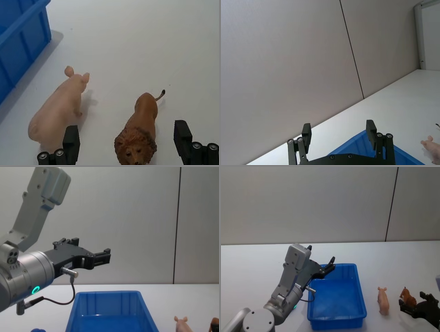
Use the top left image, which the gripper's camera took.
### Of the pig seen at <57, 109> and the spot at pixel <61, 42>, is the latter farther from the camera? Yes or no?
yes

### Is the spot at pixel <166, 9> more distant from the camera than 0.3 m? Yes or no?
yes

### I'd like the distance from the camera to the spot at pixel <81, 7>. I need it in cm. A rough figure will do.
~42 cm

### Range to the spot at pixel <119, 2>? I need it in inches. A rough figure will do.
~17 in

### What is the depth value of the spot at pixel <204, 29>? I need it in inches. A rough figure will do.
~15 in

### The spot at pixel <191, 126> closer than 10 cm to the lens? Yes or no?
no

